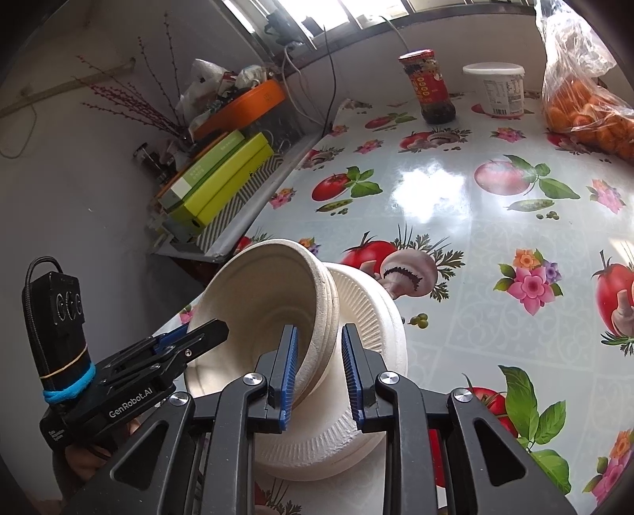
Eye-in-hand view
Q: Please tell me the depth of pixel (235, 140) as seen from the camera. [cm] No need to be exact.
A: Around 53 centimetres.
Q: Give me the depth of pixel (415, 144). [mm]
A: Around 325 millimetres.
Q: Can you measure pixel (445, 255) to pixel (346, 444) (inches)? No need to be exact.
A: Around 6 inches.
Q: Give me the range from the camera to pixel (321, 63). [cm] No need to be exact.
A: Around 46 centimetres.
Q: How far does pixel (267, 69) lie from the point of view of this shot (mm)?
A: Around 498 millimetres.
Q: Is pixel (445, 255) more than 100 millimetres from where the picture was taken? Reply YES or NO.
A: YES.
